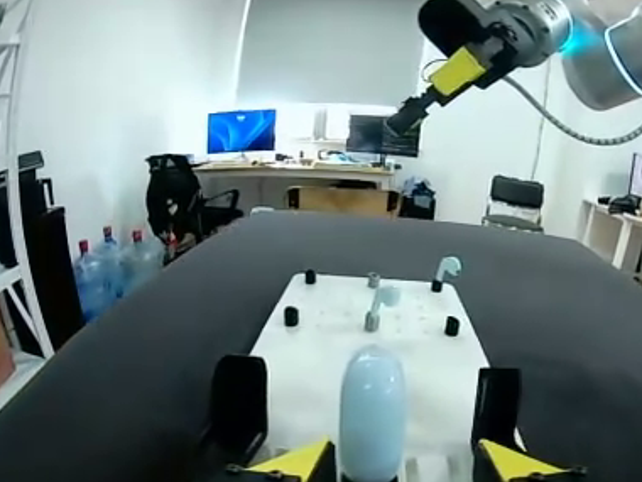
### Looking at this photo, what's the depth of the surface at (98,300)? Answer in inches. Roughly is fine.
65 inches

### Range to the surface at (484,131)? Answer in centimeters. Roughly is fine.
246 centimeters

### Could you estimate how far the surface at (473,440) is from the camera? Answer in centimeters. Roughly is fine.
13 centimeters

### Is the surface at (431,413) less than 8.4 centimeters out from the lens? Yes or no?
no

